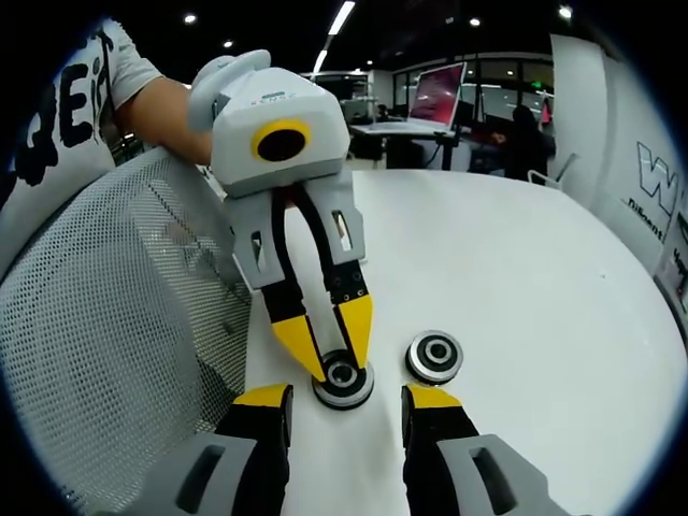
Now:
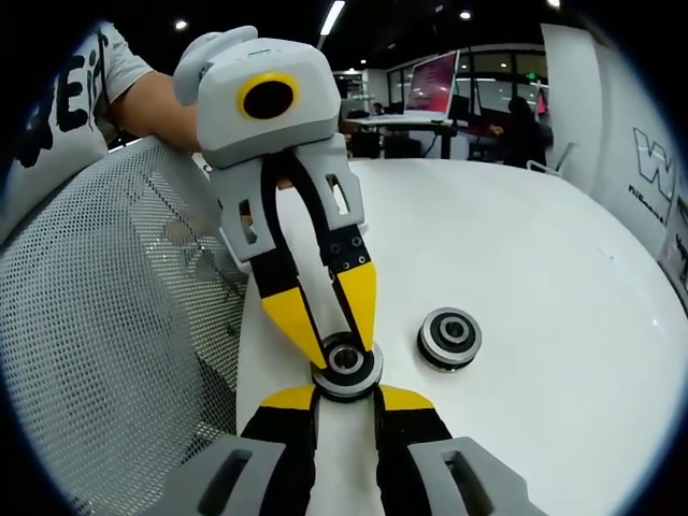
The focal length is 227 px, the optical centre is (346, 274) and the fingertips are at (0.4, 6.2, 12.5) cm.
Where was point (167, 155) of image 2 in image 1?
[173, 166]
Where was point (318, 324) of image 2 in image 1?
[319, 342]
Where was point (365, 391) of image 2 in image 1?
[357, 401]
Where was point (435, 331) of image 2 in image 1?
[421, 352]
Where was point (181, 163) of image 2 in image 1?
[187, 175]
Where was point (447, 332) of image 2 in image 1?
[432, 353]
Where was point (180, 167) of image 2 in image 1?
[186, 178]
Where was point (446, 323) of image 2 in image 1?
[431, 345]
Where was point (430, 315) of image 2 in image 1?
[418, 337]
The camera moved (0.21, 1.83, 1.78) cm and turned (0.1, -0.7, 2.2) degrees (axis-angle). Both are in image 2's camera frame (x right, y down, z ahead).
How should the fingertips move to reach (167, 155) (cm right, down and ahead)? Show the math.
Match in image 1: (173, 166)
Lens distortion: too large to triangulate
Depth ≈ 15.5 cm
Right of the camera ≈ -18.5 cm
Down from the camera ≈ -12.3 cm
From the fingertips = (right, down, depth) − fingertips = (-18.5, -12.3, 15.5) − (0.4, 6.2, 12.5) = (-18.9, -18.5, 3.0) cm
Would closing now pinch that exact spot? no
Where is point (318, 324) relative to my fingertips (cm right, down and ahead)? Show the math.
Match in image 1: (319, 342)
Lens distortion: too large to triangulate
Depth ≈ 16.4 cm
Right of the camera = (x − centre x) × depth ÷ focal length = (318 − 346) × 16.4 ÷ 227 = -2.0 cm
Down from the camera = (y − centre y) × depth ÷ focal length = (324 − 274) × 16.4 ÷ 227 = 3.6 cm
From the fingertips = (right, down, depth) − fingertips = (-2.0, 3.6, 16.4) − (0.4, 6.2, 12.5) = (-2.4, -2.6, 3.9) cm
Would closing now pinch that exact spot? no
